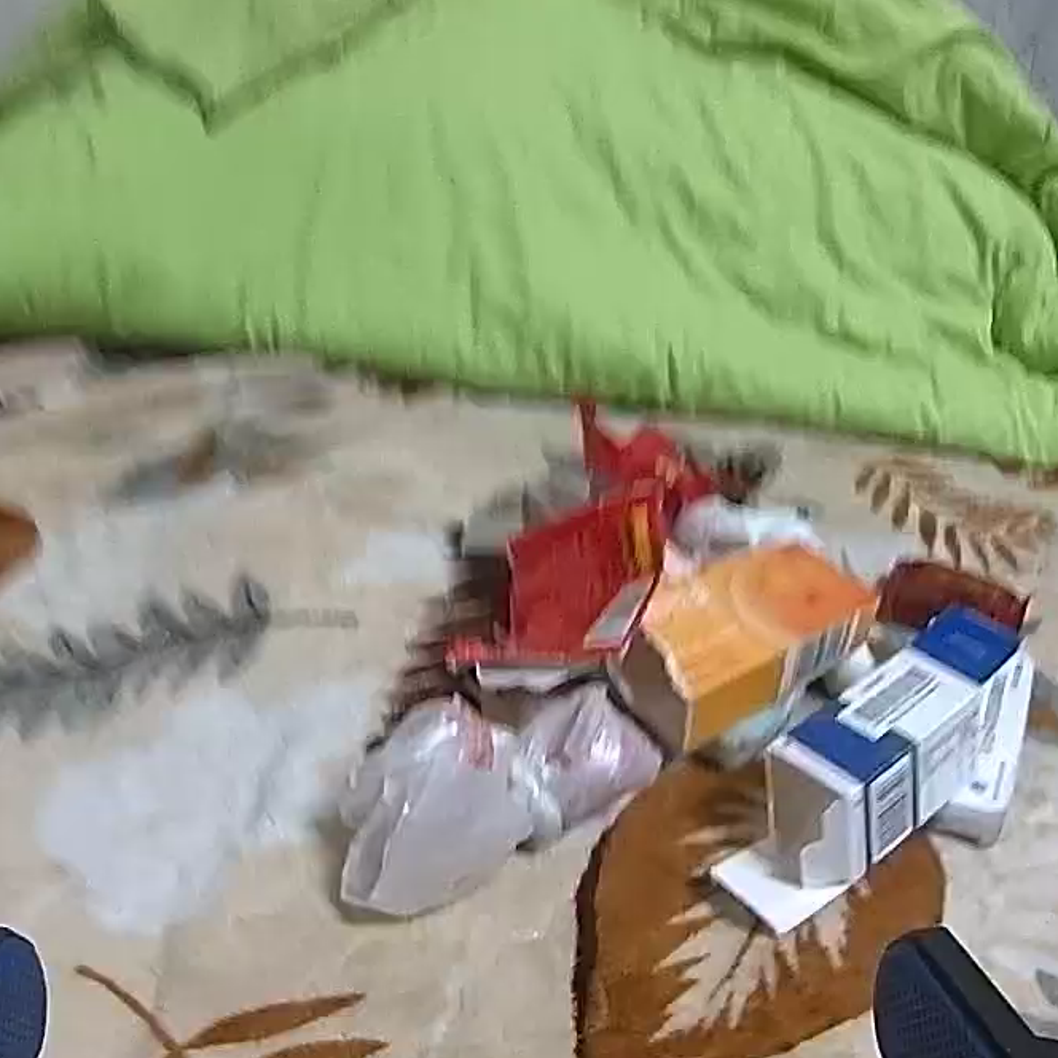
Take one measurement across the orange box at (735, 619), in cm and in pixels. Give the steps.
Real size ≈ 5.6 cm
Opposite edges: (707, 567), (780, 702)
Size in pixels = √((780 - 707)² + (702 - 567)²) = 153 px
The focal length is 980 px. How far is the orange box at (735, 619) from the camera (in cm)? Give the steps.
Depth = focal length × real size / size in pixels = 980 × 5.6 / 153 = 35.9 cm
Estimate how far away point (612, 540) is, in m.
0.35
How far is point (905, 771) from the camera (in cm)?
28.7
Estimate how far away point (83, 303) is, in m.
0.57
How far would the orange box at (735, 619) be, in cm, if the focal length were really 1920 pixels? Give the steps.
Depth = focal length × real size / size in pixels = 1920 × 5.6 / 153 = 70.3 cm
